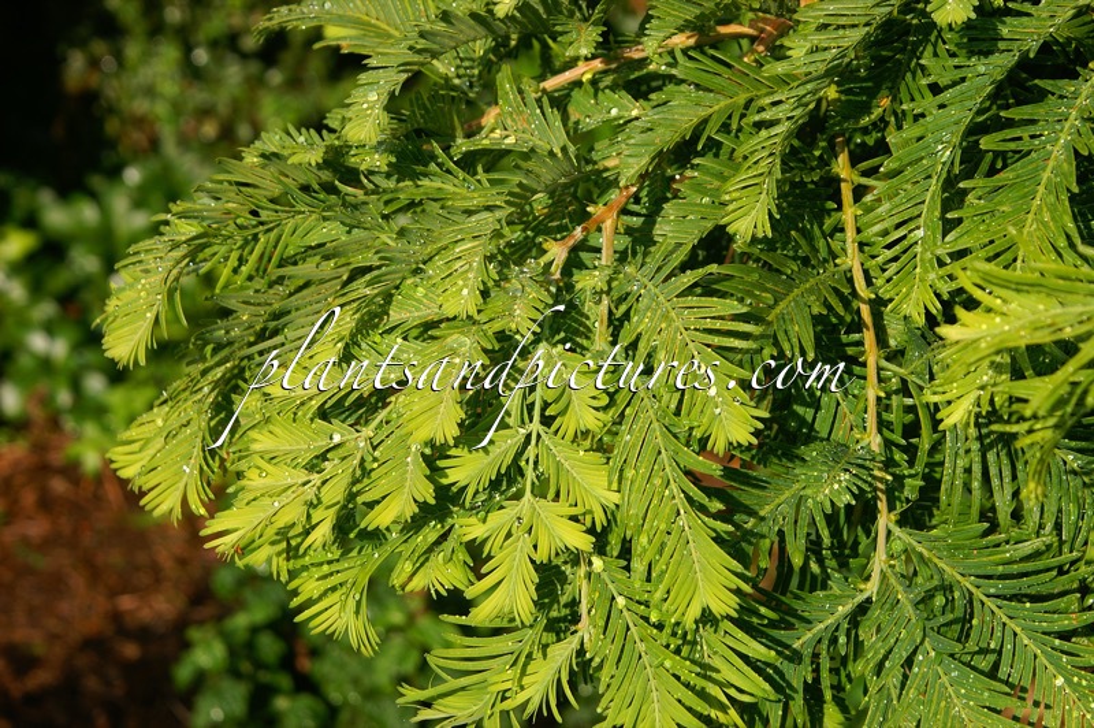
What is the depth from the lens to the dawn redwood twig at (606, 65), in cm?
112.0
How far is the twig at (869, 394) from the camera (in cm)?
101.0
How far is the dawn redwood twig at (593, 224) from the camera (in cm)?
110.0
